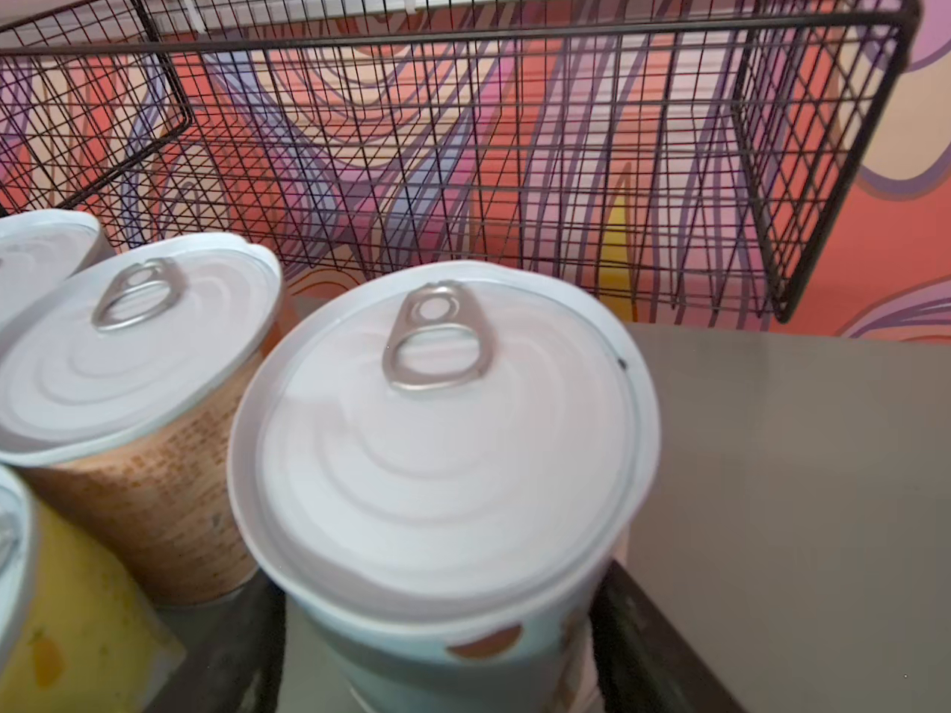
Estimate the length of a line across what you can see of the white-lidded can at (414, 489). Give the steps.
Real span ≈ 6.3 cm
Opposite edges: (231, 436), (613, 548)
Apparent span = √((613 − 231)² + (548 − 436)²) = 398 px
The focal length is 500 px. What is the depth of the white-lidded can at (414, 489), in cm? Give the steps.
Distance = focal length × real span ÷ apparent span = 500 × 6.3 ÷ 398 = 7.9 cm
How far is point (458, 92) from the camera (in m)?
0.349
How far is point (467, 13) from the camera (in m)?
0.314
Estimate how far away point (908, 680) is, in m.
0.100
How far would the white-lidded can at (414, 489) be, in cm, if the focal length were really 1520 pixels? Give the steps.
Distance = focal length × real span ÷ apparent span = 1520 × 6.3 ÷ 398 = 24.1 cm
